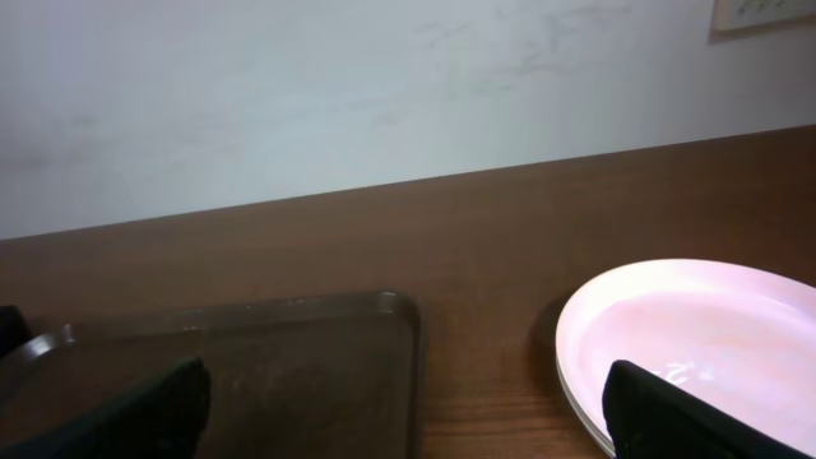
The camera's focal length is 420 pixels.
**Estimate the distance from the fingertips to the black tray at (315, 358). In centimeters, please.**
26.6 centimeters

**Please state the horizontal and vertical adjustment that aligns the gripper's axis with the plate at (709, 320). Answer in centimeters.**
21.8 centimeters right, 11.2 centimeters down

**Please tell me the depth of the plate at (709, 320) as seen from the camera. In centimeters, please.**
29.5 centimeters

